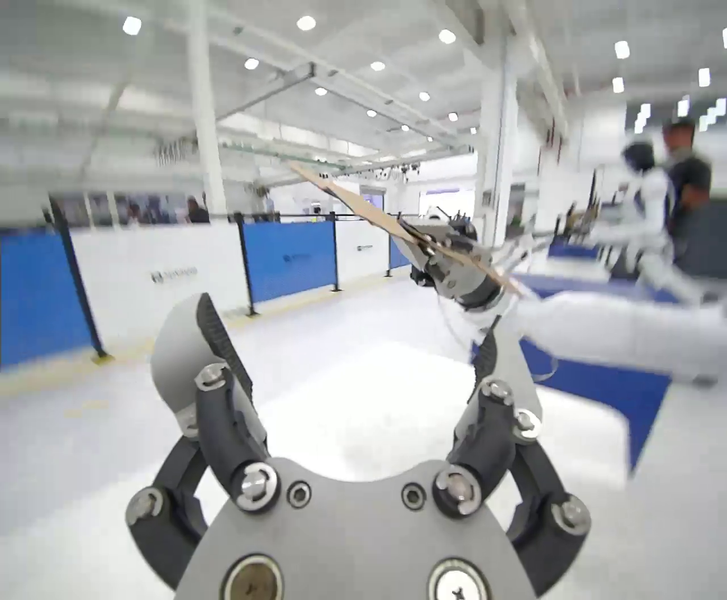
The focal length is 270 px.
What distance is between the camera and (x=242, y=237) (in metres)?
2.90

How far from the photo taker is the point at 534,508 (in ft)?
0.23

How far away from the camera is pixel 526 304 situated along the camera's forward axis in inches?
14.06

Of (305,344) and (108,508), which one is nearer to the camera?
(108,508)

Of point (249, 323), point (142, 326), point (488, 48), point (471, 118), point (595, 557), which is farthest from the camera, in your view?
point (471, 118)

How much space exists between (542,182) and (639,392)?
8.43m

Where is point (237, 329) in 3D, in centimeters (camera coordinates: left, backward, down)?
(117.6, -272.1, 22.7)

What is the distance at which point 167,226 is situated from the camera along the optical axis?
7.769 feet

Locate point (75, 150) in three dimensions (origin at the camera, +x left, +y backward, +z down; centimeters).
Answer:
(490.5, -434.5, -275.3)

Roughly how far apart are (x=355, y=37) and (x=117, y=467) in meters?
6.50

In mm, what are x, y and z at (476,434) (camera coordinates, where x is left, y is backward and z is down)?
(-34, -73, 35)

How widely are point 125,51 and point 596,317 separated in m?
5.79

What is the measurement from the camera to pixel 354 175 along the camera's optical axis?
22.960ft

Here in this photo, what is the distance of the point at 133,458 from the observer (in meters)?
1.19

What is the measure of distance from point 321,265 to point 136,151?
182.39 inches

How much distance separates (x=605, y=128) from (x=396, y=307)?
7.83 metres

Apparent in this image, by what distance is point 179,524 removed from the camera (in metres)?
0.07

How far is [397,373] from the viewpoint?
680 millimetres

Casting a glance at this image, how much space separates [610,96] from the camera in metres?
5.99

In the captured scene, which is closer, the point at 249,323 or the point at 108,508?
the point at 108,508

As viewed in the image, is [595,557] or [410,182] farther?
[410,182]

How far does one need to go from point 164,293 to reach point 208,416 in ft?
9.56

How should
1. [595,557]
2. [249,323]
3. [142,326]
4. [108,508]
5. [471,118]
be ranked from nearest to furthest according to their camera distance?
1. [595,557]
2. [108,508]
3. [142,326]
4. [249,323]
5. [471,118]
